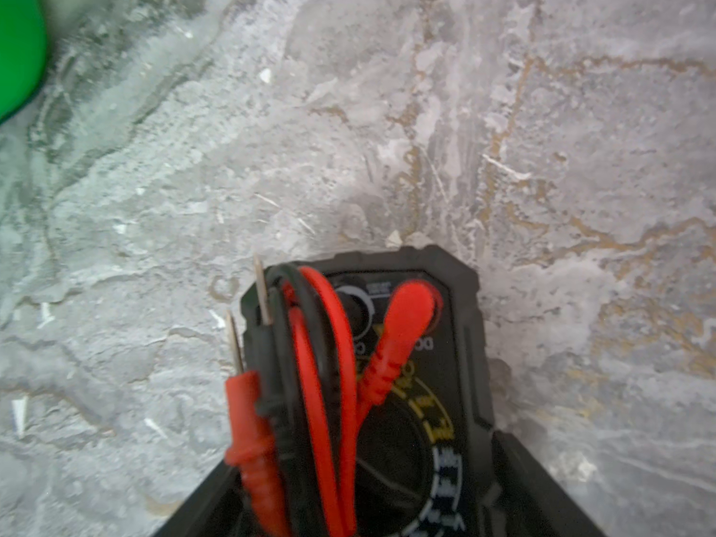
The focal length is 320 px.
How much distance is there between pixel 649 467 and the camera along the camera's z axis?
93 millimetres

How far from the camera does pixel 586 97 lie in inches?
4.12

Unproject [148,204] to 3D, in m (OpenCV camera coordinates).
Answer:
(-0.098, -0.028, 0.159)

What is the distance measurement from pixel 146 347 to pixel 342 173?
0.384 ft

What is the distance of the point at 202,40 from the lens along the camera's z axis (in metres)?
0.15

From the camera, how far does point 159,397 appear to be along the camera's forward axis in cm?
15.1

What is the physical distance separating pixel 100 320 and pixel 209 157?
0.302 feet

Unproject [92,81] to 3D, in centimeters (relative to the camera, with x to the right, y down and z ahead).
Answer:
(-13.5, -8.9, 17.4)

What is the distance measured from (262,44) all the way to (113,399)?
16.7cm

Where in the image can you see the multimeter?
(454, 311)

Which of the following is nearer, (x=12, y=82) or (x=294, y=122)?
(x=294, y=122)

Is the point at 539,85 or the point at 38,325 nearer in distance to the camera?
the point at 539,85

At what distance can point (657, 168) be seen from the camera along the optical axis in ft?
0.32

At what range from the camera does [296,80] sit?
0.454 feet

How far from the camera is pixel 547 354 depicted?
0.10 m

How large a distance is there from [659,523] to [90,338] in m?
0.24

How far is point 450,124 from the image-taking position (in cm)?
11.8

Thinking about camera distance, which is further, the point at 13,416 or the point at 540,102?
the point at 13,416
